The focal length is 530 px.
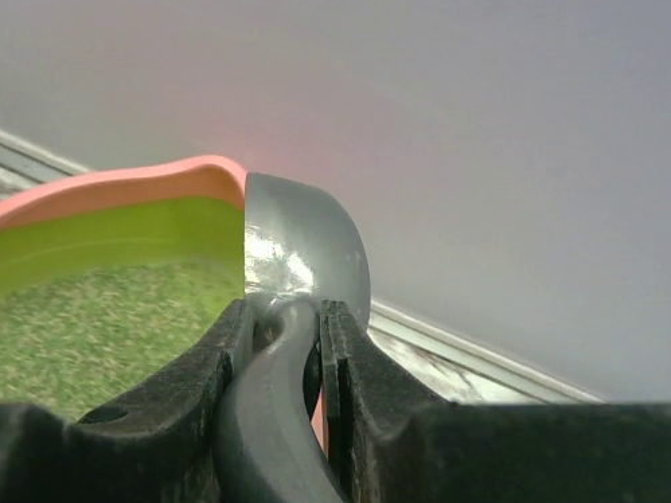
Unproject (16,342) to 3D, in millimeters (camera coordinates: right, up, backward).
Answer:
(-269, -77, -433)

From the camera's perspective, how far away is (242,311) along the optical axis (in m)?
0.13

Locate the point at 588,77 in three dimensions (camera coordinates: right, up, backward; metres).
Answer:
(0.158, 0.109, -0.334)

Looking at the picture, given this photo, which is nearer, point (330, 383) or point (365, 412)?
point (365, 412)

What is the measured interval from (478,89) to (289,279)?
0.26m

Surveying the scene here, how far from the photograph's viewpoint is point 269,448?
77 millimetres

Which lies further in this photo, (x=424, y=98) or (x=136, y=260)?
(x=136, y=260)

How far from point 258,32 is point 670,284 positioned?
38.2 cm

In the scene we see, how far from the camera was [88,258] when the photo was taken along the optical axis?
1.566ft

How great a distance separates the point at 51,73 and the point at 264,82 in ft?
0.72

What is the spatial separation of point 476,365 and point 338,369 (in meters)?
0.49

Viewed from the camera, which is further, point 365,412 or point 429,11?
point 429,11

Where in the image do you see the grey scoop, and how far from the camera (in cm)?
[303,249], 15.7 cm

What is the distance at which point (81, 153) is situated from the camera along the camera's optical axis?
547 mm

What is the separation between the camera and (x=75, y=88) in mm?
477

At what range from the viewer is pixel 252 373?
97 mm

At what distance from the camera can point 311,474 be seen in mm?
74

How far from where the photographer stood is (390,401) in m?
0.08
